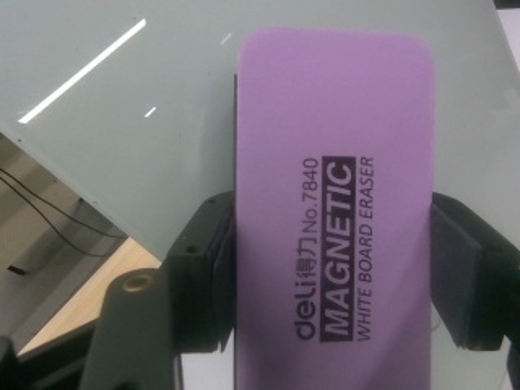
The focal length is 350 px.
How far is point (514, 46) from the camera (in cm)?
41.6
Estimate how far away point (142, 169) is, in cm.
9.5
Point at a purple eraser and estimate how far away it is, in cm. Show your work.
Position in the image: (335, 85)
Endpoints: (236, 208), (428, 208)
Span in the image = 428 - 236 = 192 px
Physical span: about 4.3 cm
Distance = focal length * physical span / span in the image = 350 * 4.3 / 192 = 7.8 cm
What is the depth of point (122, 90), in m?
0.093
